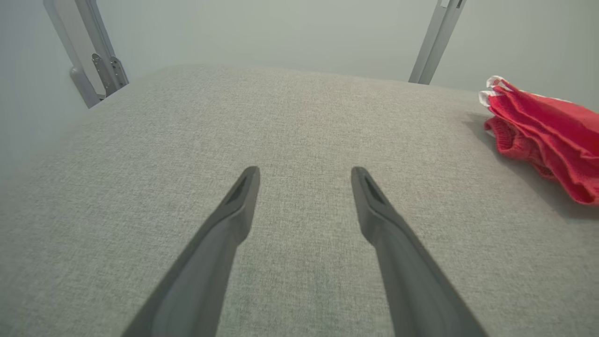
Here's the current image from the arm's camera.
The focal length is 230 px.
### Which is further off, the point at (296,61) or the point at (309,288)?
point at (296,61)

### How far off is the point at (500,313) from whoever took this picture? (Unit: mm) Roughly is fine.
137

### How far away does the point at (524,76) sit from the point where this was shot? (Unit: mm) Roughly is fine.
660

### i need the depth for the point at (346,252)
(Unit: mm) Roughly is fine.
158

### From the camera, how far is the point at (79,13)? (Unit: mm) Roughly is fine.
605

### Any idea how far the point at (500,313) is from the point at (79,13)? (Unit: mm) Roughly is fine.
1020

